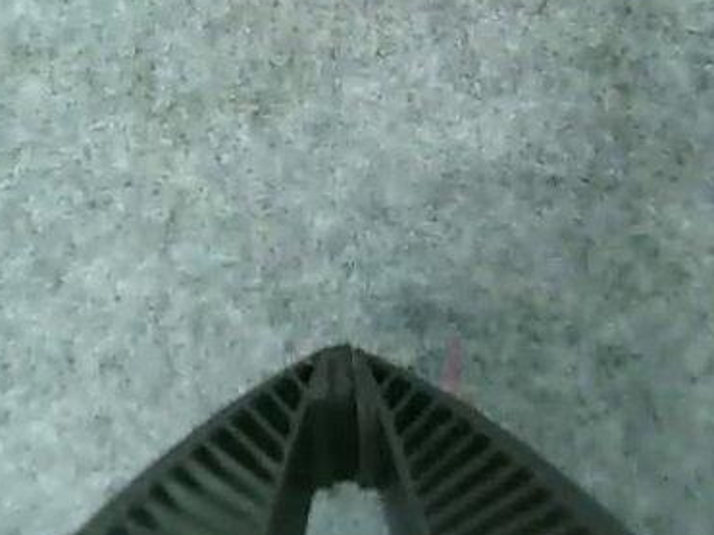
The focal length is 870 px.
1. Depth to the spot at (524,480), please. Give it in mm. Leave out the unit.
100
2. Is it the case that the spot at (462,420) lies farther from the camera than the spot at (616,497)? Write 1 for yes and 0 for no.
0
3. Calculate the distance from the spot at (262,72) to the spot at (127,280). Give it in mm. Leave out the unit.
48
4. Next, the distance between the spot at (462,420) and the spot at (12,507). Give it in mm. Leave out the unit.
89
